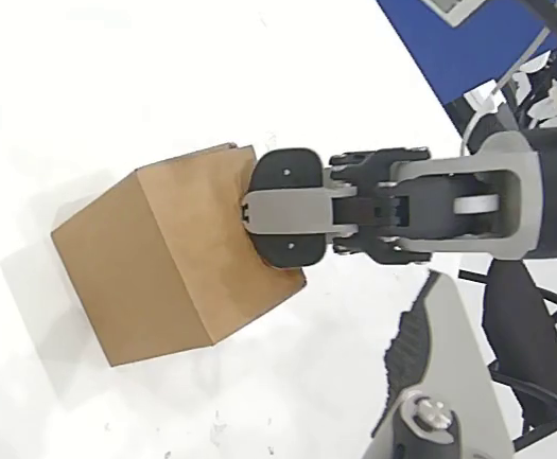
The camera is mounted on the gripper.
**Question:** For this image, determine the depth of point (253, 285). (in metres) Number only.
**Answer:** 0.236

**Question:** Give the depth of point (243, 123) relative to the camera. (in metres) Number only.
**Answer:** 0.422

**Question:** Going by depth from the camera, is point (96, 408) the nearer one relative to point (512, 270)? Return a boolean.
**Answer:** true

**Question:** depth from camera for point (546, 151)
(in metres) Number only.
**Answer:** 0.225

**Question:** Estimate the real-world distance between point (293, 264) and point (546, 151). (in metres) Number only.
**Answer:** 0.108

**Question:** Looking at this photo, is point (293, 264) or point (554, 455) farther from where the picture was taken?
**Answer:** point (554, 455)

